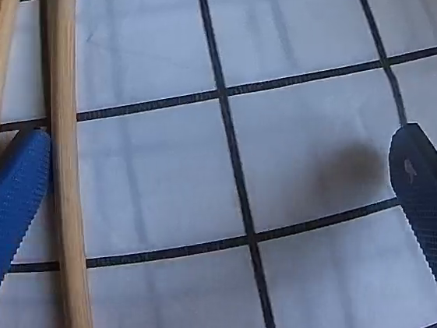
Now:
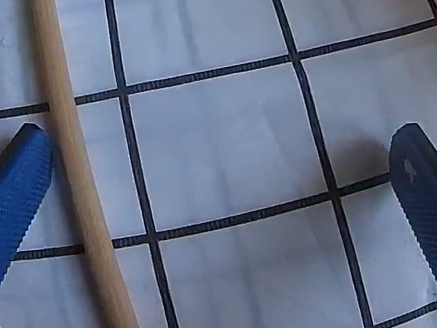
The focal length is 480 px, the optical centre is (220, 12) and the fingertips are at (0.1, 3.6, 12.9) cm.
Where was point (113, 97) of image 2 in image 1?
[210, 99]
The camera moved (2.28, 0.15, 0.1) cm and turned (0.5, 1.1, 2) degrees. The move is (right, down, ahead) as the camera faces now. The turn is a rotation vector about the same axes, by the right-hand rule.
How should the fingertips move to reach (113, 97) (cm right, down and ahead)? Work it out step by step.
Match in image 1: (210, 99)
Lens distortion: small
With the camera's turn undone = (210, 99) rotated by (-0.5, -1.1, -2) degrees = (204, 104)
Shift in x = 204 - 113 = 91 px
Pixels from centre = 204 - 220 = -16 px
Depth = (focal length · move right - pixels from centre · move ahead) / shift = (480 · 2.28 - (-16) · 0.1) / 91 = (1094.4 - (-1.6)) / 91 = 1096 / 91 = 12.0 cm
Right of the camera = (x - centre x) · depth / focal length = (113 - 220) · 12.0 / 480 = -2.7 cm
Down from the camera = (y - centre y) · depth / focal length = (97 - 12) · 12.0 / 480 = 2.1 cm
From the fingertips = (right, down, depth) - fingertips = (-2.7, 2.1, 12.0) - (0.1, 3.6, 12.9) = (-2.8, -1.5, -0.9) cm
Between the fingers? maybe
